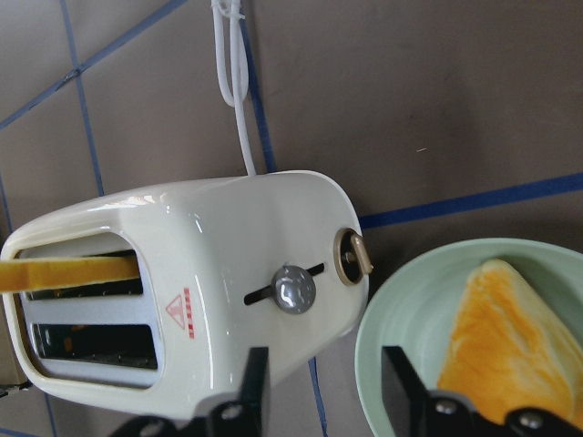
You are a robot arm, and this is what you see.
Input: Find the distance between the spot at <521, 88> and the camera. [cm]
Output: 25.5 centimetres.
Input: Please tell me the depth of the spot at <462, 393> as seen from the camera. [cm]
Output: 24.9 centimetres.
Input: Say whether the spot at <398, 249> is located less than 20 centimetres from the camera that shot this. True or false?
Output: False.
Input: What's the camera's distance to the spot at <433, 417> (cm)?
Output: 10.9 centimetres.
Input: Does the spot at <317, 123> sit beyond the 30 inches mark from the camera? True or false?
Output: False.
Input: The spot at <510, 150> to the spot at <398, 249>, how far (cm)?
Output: 10.0 centimetres.
